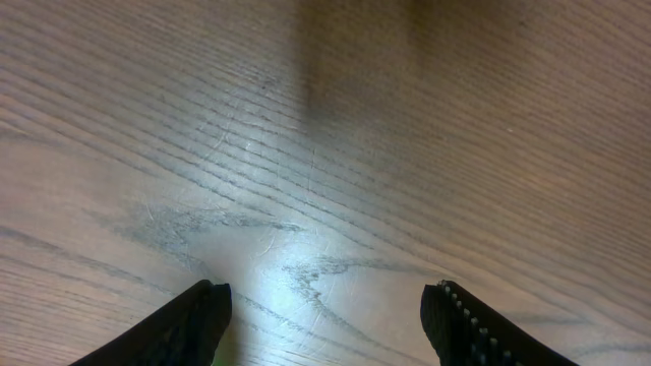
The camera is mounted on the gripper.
Which would the camera see as farther away: pixel (225, 159) or pixel (576, 290)?
=> Pixel (576, 290)
From where this photo was taken, how far away is pixel (104, 333)? I need it in centimeters.
=> 22.6 cm
Roughly how far is pixel (225, 159) from pixel (576, 290) in the actual scene? I need it in centimeters.
=> 25.0 cm
Is pixel (616, 200) nearer the camera than pixel (118, 69) is?
=> No
How much distance lies between pixel (104, 333) and pixel (33, 86), point to point? I need it in centimeters.
=> 16.5 cm
Pixel (118, 69) from pixel (175, 55), distance? I need it in centimeters.
=> 3.0 cm
How far from the camera would you say pixel (33, 86) is? I need it in centimeters.
=> 16.6 cm
